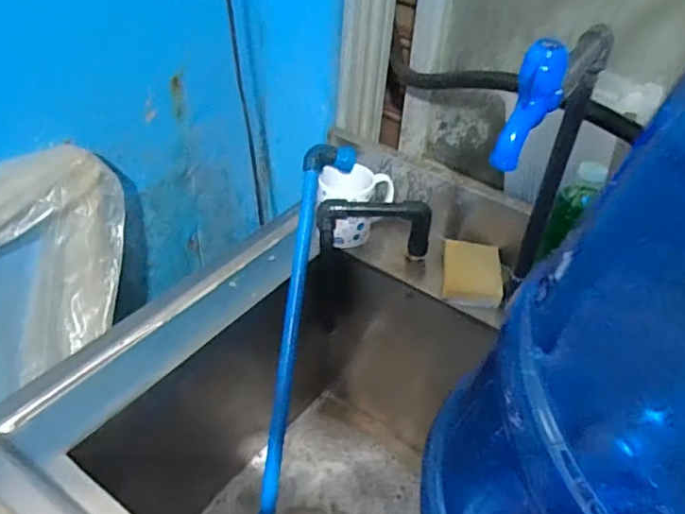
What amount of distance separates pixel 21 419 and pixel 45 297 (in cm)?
20.7

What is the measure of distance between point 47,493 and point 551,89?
541 mm

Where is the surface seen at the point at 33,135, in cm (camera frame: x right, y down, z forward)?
(-36.8, -14.5, 70.9)

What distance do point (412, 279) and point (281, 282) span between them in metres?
0.187

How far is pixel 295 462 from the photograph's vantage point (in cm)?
91.6

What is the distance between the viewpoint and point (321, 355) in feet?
3.393

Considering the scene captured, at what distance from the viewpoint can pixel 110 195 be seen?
29.91 inches

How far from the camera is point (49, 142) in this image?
0.721 meters

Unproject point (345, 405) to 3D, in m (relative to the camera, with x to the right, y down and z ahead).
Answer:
(0.006, 0.263, 1.020)

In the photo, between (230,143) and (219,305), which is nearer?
(219,305)

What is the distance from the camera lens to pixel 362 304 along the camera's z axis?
859 millimetres

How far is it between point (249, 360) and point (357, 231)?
1.002 ft

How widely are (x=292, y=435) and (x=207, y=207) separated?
406mm

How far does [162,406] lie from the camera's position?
0.815 m

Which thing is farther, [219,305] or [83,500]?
[219,305]

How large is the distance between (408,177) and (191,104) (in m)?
0.335

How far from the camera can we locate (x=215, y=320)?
726 millimetres

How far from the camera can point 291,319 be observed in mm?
763

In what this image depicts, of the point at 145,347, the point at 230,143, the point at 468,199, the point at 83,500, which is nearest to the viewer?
the point at 83,500

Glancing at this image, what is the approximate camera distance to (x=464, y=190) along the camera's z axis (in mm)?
784

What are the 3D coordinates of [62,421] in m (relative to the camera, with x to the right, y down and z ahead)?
(-0.284, 0.168, 0.602)

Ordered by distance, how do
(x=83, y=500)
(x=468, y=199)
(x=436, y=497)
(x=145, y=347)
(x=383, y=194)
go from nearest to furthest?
1. (x=436, y=497)
2. (x=83, y=500)
3. (x=145, y=347)
4. (x=468, y=199)
5. (x=383, y=194)

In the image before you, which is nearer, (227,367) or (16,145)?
(16,145)
